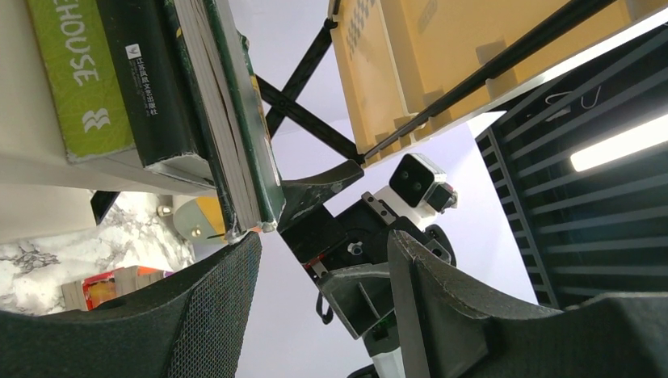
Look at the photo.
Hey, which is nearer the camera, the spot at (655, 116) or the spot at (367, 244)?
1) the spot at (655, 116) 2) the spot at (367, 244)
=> 2)
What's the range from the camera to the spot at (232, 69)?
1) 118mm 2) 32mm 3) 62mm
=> 1)
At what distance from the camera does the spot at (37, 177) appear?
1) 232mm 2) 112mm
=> 2)
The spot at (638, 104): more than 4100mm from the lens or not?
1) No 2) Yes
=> 1)
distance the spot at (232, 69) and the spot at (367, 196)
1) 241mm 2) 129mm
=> 1)
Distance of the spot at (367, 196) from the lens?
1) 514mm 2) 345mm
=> 2)
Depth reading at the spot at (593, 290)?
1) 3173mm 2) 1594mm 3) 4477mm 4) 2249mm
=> 4)
